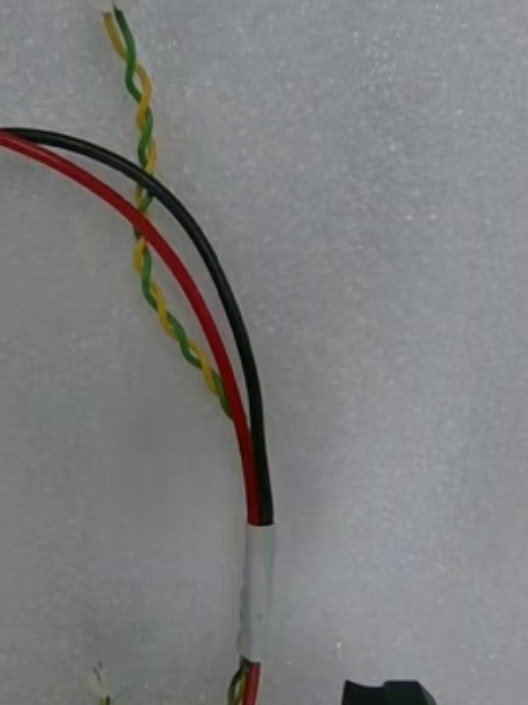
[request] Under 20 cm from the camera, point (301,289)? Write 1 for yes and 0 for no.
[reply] 1
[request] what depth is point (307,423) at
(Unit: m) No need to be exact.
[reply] about 0.12 m
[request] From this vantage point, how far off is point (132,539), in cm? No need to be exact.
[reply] about 12 cm
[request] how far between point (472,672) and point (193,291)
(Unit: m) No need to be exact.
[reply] about 0.08 m
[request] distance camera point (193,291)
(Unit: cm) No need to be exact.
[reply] about 11 cm
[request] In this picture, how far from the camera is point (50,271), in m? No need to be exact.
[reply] about 0.11 m
